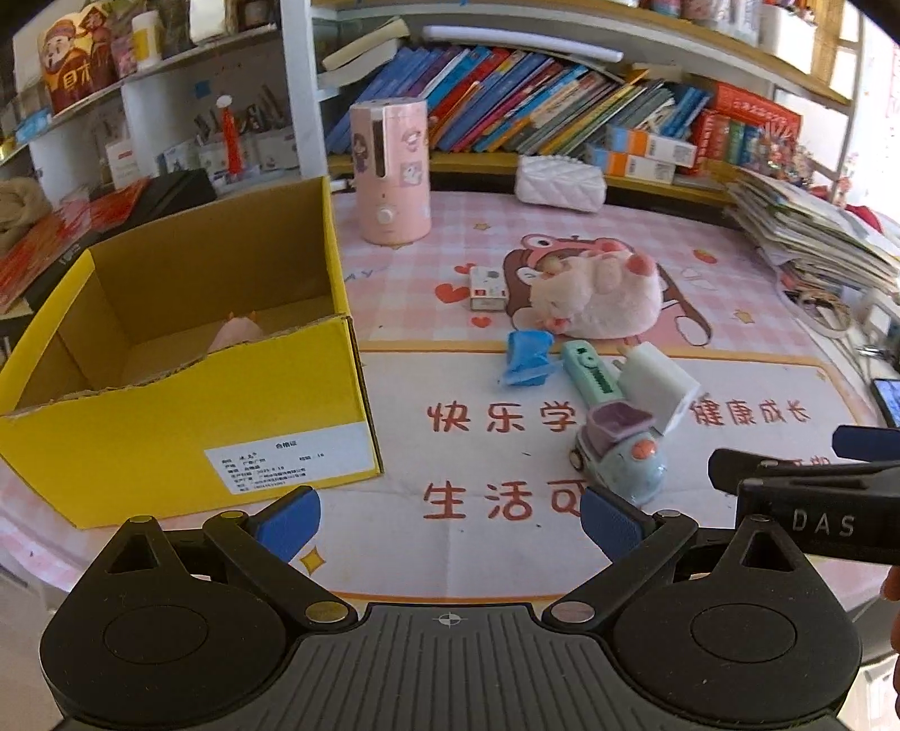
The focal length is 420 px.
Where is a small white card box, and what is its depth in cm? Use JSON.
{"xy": [487, 289], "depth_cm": 35.9}
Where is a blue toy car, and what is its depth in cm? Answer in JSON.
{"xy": [622, 455], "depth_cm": 21.1}
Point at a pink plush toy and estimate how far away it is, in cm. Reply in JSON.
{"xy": [599, 298], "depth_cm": 29.5}
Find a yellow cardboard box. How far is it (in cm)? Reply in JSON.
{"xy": [186, 427], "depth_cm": 17.1}
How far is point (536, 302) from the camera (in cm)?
31.9
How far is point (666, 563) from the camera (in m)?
0.072
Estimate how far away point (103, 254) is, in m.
0.262
